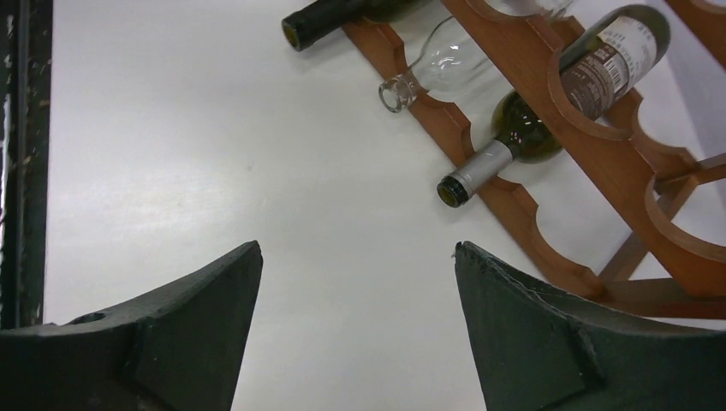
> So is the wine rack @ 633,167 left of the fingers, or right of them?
Right.
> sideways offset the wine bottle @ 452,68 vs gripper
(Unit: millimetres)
Right by 84mm.
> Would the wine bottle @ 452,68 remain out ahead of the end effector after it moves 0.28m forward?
No.
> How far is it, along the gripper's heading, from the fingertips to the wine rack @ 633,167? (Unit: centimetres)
Approximately 8.1cm.
